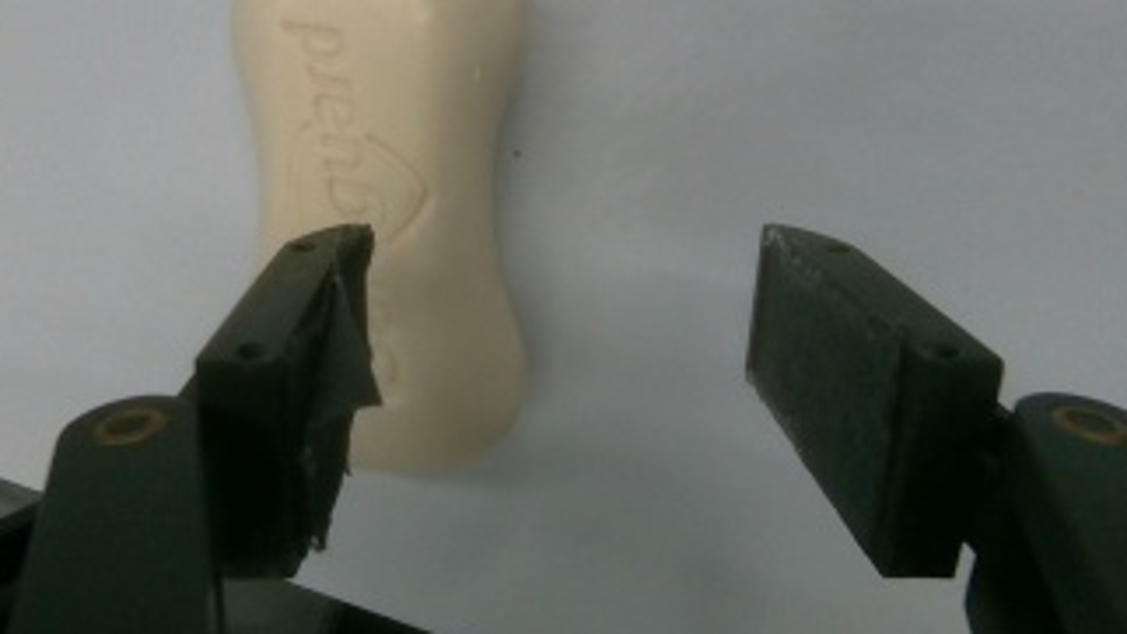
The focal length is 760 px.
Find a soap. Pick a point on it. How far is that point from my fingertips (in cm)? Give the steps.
Where the fingertips would meet: at (552, 271), depth ≈ 11.2 cm
Soap: at (376, 33), depth ≈ 12.1 cm
Forward = object depth - fingertip depth = 12.1 - 11.2 = 0.9 cm
Right of the fingertips ≈ -2.7 cm
Down from the fingertips ≈ -3.7 cm
Total distance = √(forward² + right² + down²) = √(0.9² + (-2.7)² + (-3.7)²) = 4.7 cm
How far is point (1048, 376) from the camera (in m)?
0.139
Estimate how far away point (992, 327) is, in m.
0.139
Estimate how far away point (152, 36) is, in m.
0.160
